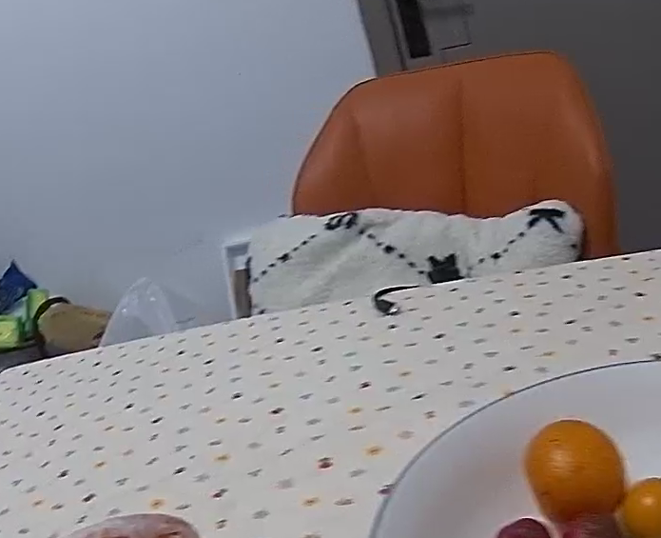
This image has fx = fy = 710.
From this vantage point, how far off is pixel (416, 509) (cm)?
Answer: 24.8 cm.
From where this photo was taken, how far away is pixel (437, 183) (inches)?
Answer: 40.0 in.
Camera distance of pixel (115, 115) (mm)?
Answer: 1824 mm.
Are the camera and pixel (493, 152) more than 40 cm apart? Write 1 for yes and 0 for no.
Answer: 1
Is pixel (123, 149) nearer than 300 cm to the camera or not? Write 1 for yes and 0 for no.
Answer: 1
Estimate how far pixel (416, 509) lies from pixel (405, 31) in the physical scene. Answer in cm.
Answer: 156.7 cm.
